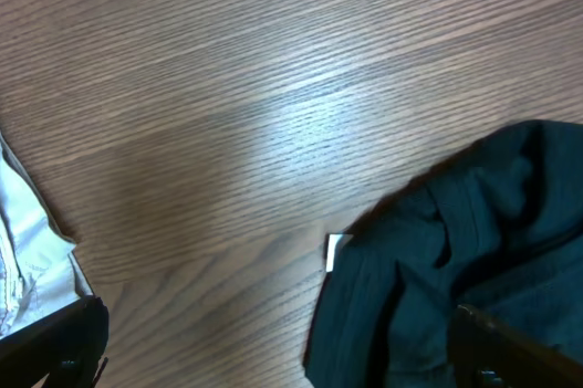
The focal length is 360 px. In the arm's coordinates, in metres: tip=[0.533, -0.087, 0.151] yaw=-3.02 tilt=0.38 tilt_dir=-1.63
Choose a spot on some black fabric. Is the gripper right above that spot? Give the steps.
Black fabric: pixel (506, 238)
Spot straight below the gripper: (262, 219)
Gap right in the image ≈ 0.158 m
Gap up in the image ≈ -0.008 m
Image right, in the arm's axes = (cos(yaw), sin(yaw)) = (cos(-3.02), sin(-3.02)) = (-0.993, -0.121)
Image up, in the arm's axes = (-sin(yaw), cos(yaw)) = (0.121, -0.993)
Move = gap right · image right + gap up · image up = 0.158 · (-0.993, -0.121) + (-0.008) · (0.121, -0.993) = (-0.158, -0.011) m
New position = tip + move = (0.533, -0.087) + (-0.158, -0.011) = (0.375, -0.098) m
Distance to move = √((-0.158)² + (-0.011)²) = 0.158 m
Lined up (within 0.02 m)? 0.158 ≥ 0.02, so no
